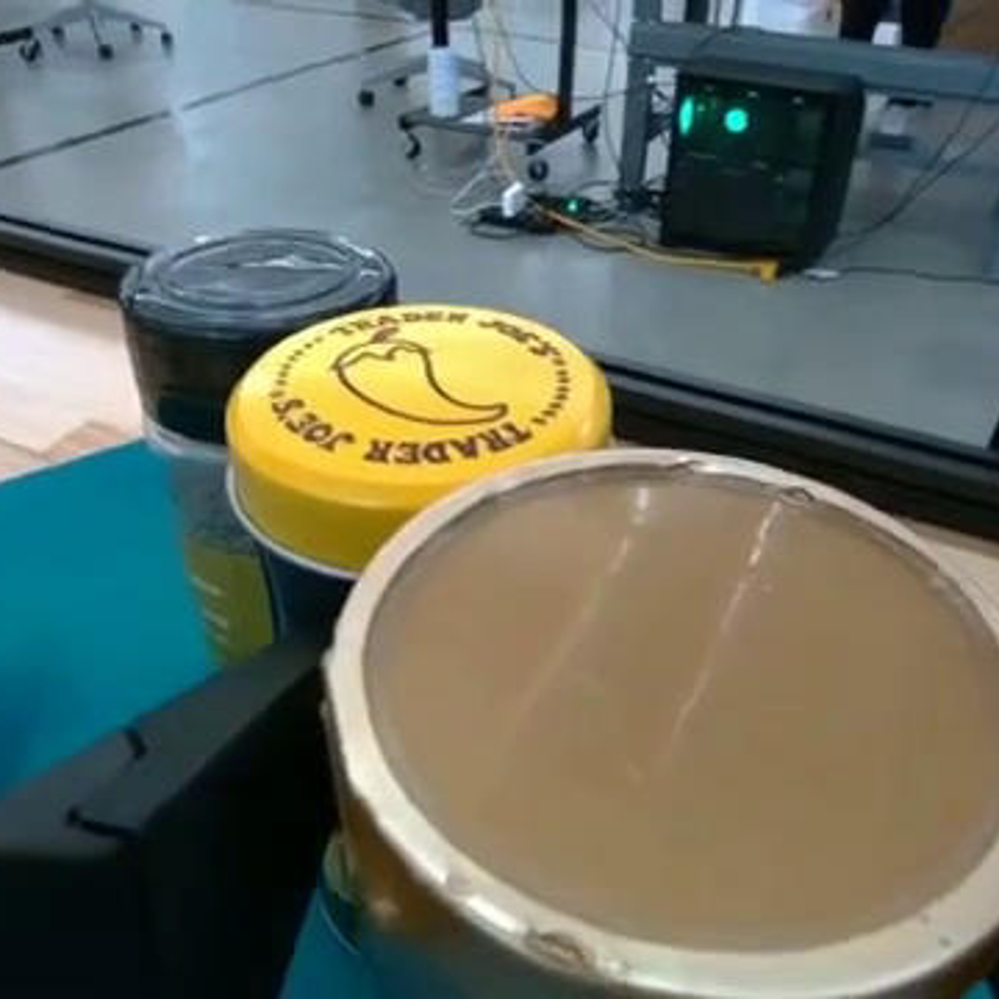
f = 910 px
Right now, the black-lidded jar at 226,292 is 8.5cm from the gripper tips.
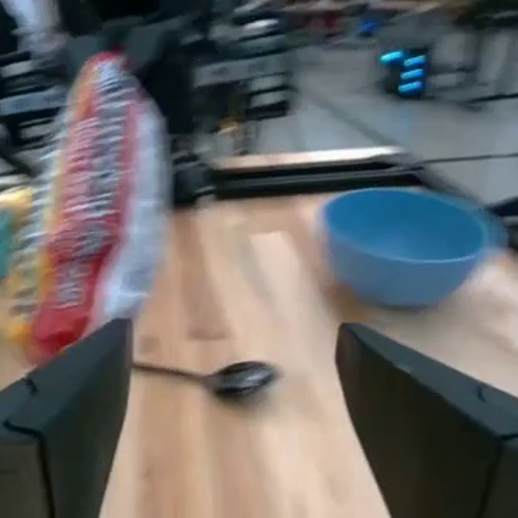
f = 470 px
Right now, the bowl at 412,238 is 43.0cm from the gripper tips.
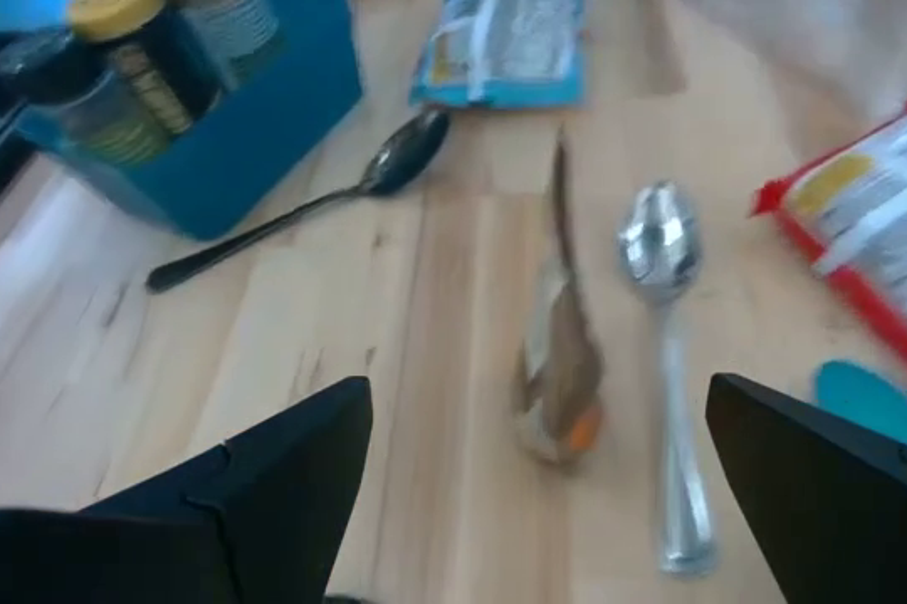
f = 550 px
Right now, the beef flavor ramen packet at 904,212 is 21.0cm from the gripper tips.
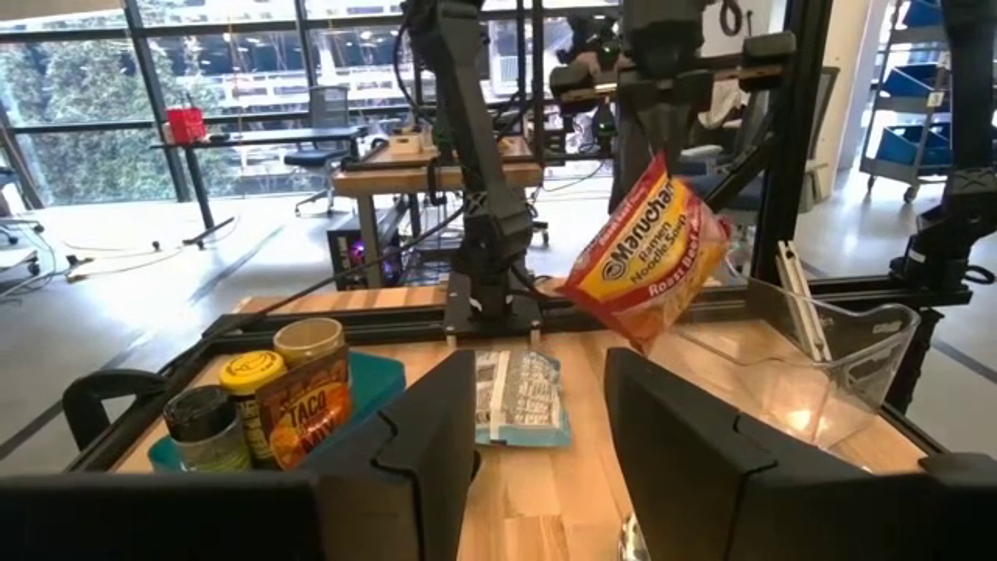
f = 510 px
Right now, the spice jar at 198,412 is 34.5cm from the gripper tips.
